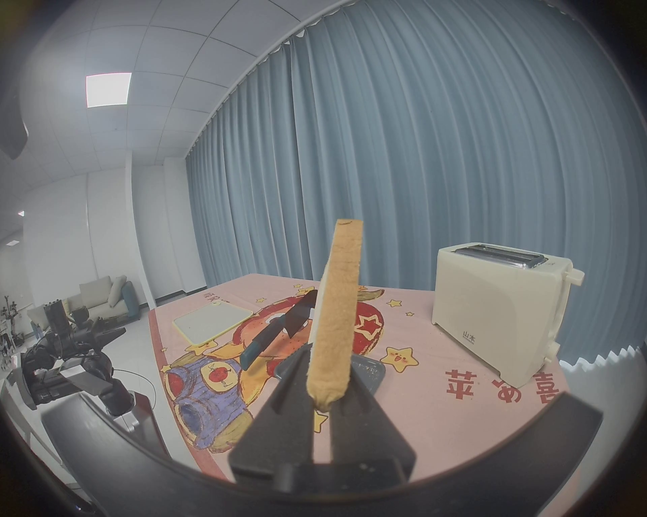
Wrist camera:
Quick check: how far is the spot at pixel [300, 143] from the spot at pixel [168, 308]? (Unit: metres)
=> Around 1.306 meters.
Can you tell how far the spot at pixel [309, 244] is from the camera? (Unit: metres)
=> It's about 1.297 meters away.
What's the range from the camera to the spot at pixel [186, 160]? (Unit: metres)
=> Looks like 2.806 meters.
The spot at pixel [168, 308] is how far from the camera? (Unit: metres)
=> Depth: 0.572 meters.
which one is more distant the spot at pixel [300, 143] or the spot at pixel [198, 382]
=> The spot at pixel [300, 143] is further away.
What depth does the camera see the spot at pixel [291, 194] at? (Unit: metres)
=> It's 1.328 meters away.
